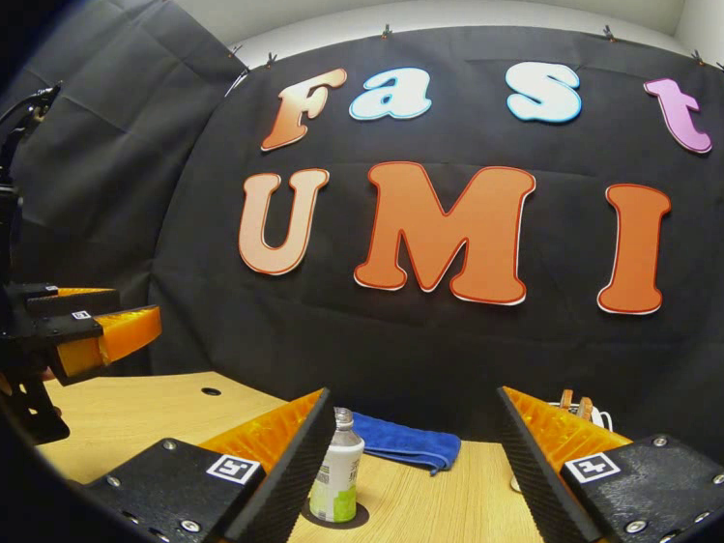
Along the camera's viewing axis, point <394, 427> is 53.0 cm out.
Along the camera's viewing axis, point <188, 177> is 88.9 cm out.
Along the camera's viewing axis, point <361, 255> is 58.5 cm out.
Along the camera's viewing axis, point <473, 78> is 53.9 cm out.
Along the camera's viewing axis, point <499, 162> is 48.8 cm out.
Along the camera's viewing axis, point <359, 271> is 57.8 cm out.
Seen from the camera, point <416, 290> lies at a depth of 53.1 cm.
